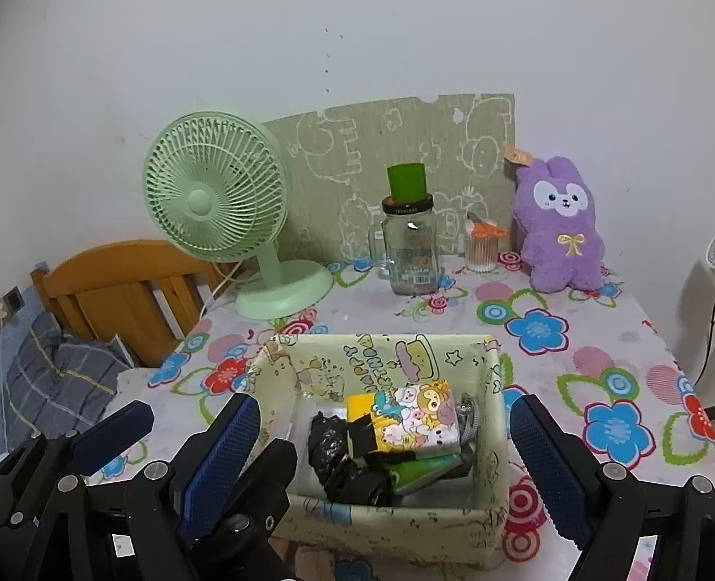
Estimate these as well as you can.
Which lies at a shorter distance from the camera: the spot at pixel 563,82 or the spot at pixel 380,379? The spot at pixel 380,379 is closest.
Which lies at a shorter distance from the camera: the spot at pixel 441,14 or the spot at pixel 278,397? The spot at pixel 278,397 is closest.
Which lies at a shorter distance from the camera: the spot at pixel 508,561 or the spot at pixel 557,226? The spot at pixel 508,561 is closest.
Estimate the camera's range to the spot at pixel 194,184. About 0.383 meters.
